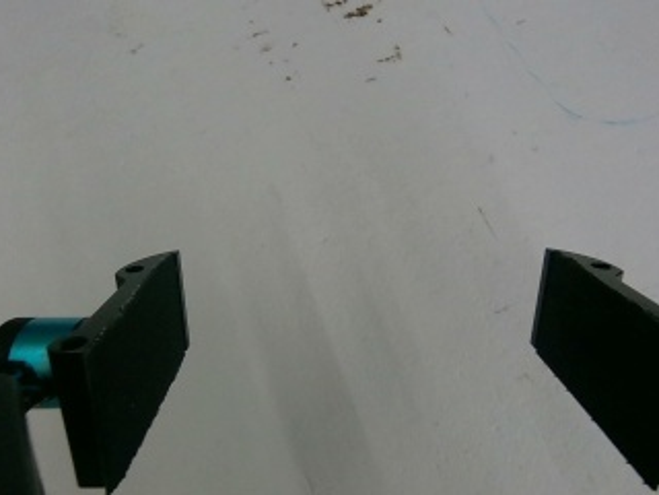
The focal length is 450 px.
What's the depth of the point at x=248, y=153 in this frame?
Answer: It's 211 millimeters away.
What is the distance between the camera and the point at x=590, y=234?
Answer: Approximately 201 millimeters.
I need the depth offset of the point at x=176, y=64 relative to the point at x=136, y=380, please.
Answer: 149 millimeters, approximately.
